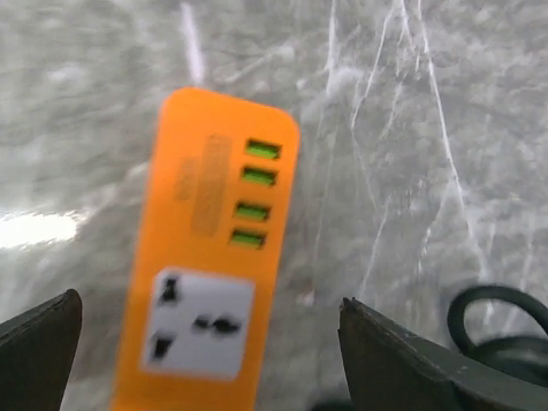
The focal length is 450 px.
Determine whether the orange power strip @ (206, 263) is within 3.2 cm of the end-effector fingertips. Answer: yes
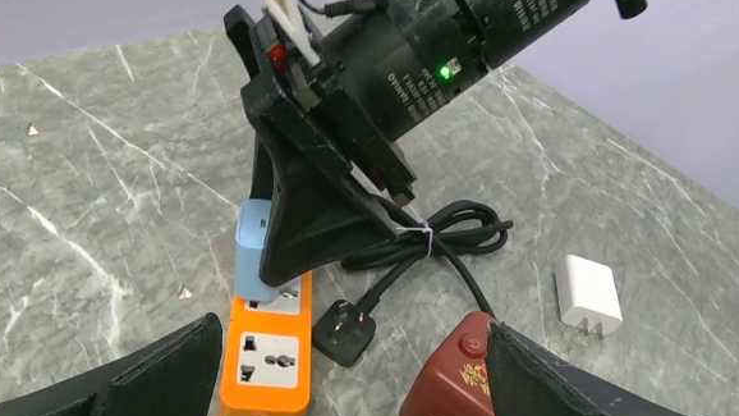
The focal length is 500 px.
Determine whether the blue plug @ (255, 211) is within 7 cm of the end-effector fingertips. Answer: no
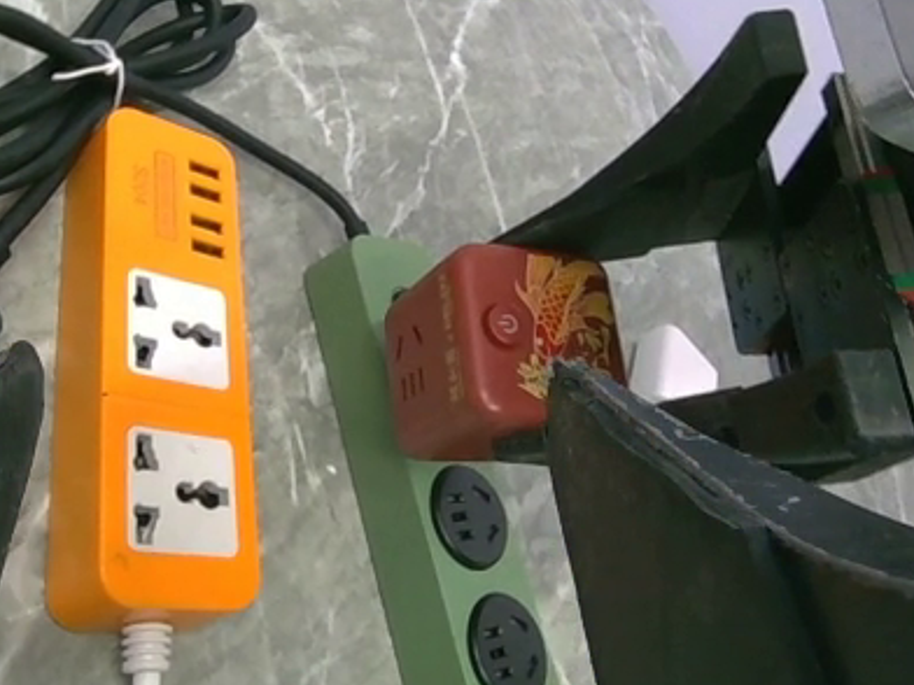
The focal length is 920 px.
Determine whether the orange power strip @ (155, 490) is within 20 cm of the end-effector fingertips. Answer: yes
